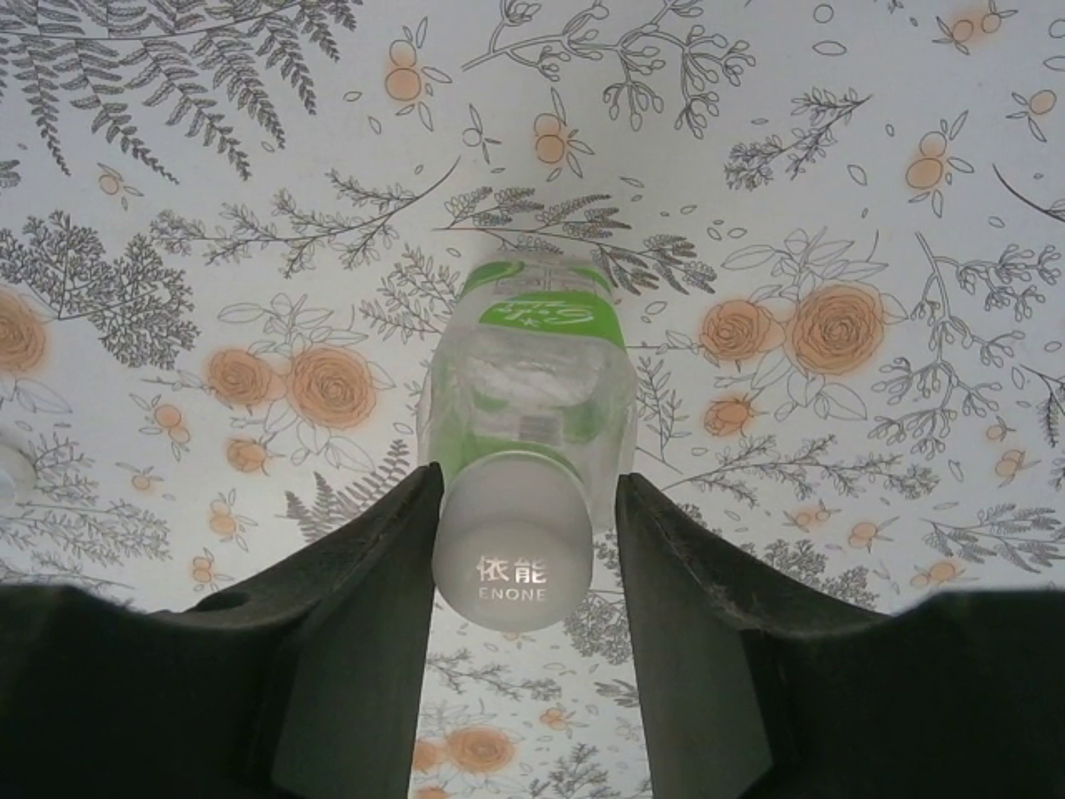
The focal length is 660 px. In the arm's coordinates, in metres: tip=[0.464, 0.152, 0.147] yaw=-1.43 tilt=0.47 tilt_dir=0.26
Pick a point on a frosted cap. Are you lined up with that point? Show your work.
Frosted cap: at (511, 558)
Where the gripper would land: (528, 481)
Error right in the image ≈ -0.001 m
Error up in the image ≈ -0.002 m
Image right, in the arm's axes = (cos(yaw), sin(yaw)) = (cos(-1.43), sin(-1.43)) = (0.140, -0.990)
Image up, in the arm's axes = (-sin(yaw), cos(yaw)) = (0.990, 0.140)
Move = error right × image right + error up × image up = -0.001 × (0.140, -0.990) + (-0.002) × (0.990, 0.140) = (-0.002, 0.001) m
Target = tip + move = (0.464, 0.152) + (-0.002, 0.001) = (0.462, 0.153) m
Distance to move = √((-0.002)² + 0.001²) = 0.002 m
Lined up (within 0.02 m)? 0.002 < 0.02, so yes
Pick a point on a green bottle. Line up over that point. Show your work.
Green bottle: at (536, 358)
Where the gripper would land: (528, 481)
Error right in the image ≈ 0.000 m
Error up in the image ≈ 0.022 m
Image right, in the arm's axes = (cos(yaw), sin(yaw)) = (cos(-1.43), sin(-1.43)) = (0.140, -0.990)
Image up, in the arm's axes = (-sin(yaw), cos(yaw)) = (0.990, 0.140)
Move = error right × image right + error up × image up = 0.000 × (0.140, -0.990) + 0.022 × (0.990, 0.140) = (0.022, 0.003) m
Target = tip + move = (0.464, 0.152) + (0.022, 0.003) = (0.486, 0.155) m
Distance to move = √(0.022² + 0.003²) = 0.022 m
Lined up before moving (within 0.02 m)? 0.022 ≥ 0.02, so no
